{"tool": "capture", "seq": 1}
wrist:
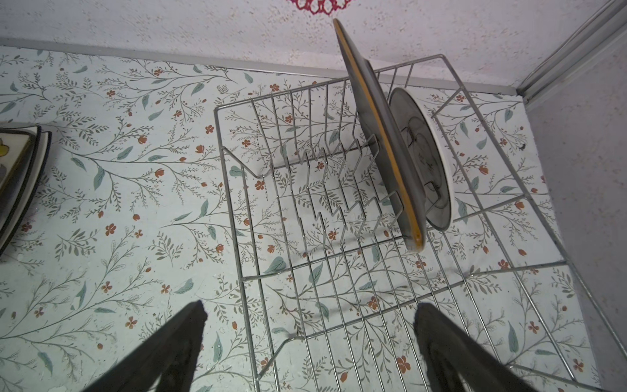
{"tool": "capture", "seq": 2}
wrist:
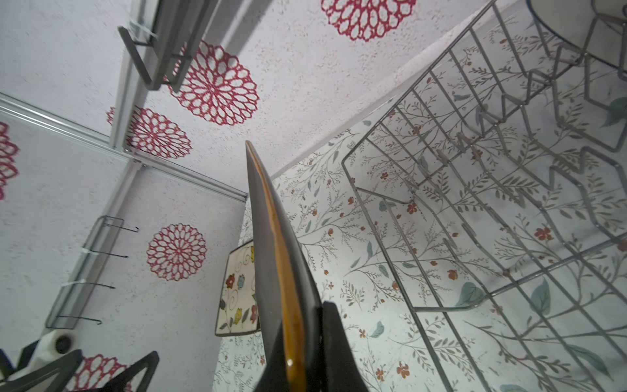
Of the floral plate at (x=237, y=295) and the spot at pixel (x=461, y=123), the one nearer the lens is the spot at pixel (x=461, y=123).
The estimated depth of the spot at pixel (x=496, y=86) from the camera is 30.9 centimetres.
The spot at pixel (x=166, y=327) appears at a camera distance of 63.2 centimetres.
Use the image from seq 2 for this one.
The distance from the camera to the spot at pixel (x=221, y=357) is 61.2 centimetres.
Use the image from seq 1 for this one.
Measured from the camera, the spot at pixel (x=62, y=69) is 43.9 centimetres away.
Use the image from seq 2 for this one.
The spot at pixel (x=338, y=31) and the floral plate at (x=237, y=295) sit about 61.4 centimetres from each other.
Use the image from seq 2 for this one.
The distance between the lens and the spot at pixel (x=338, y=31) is 40.4 centimetres.
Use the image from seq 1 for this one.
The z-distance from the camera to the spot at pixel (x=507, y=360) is 29.5 centimetres.
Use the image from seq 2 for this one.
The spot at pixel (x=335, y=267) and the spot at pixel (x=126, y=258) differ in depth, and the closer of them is the spot at pixel (x=335, y=267).
